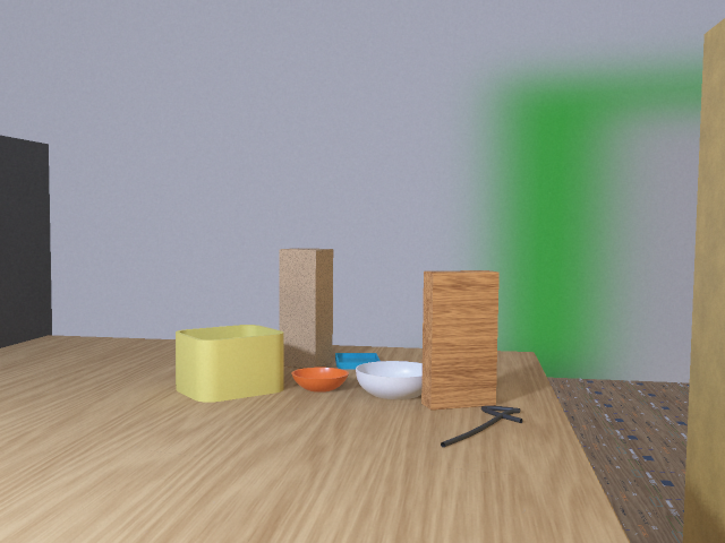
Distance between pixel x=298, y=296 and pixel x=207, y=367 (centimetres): 26
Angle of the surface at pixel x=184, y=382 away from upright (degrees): 0
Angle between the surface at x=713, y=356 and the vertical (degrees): 0
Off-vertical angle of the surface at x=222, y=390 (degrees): 0
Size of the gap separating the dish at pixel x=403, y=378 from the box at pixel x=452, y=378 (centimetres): 1
